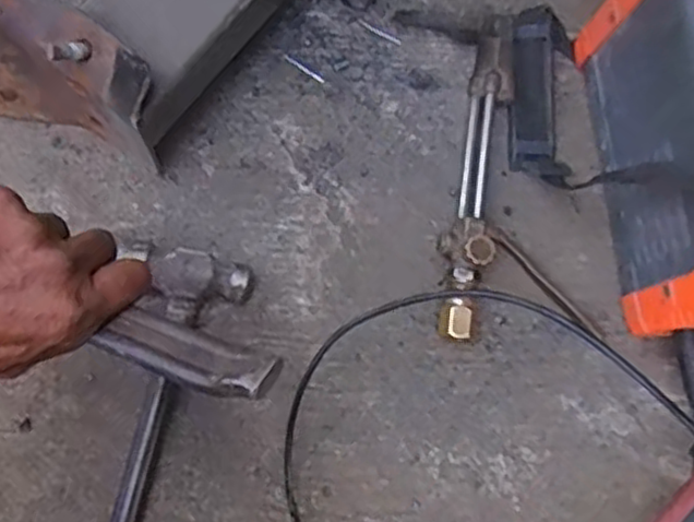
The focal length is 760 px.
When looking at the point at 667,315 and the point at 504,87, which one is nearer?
the point at 667,315

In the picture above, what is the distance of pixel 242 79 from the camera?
639 millimetres

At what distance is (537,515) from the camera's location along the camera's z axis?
58.1 centimetres

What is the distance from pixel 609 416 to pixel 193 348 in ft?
1.250

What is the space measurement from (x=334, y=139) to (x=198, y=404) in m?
0.242

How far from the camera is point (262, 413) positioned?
1.902 ft

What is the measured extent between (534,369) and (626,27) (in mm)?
258

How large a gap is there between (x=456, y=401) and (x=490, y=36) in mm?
293

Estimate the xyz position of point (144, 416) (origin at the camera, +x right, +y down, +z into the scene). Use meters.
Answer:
(-0.153, 0.117, 0.562)

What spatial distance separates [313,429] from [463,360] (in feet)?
0.414

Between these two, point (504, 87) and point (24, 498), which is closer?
point (24, 498)

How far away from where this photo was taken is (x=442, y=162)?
2.085 feet

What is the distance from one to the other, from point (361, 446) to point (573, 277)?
0.211m

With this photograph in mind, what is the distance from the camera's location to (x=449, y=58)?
65.1 centimetres

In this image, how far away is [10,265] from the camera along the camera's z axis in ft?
1.032

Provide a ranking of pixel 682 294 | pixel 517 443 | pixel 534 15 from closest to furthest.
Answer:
pixel 682 294
pixel 517 443
pixel 534 15

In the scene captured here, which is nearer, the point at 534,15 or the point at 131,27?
the point at 131,27

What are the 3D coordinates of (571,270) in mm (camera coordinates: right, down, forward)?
(173, 7, 622)

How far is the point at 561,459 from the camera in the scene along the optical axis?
589 mm

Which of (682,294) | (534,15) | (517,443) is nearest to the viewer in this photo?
(682,294)

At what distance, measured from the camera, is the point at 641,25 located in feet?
1.803

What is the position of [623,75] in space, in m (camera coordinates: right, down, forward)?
(0.198, -0.134, 0.578)

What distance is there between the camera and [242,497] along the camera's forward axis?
0.571 metres
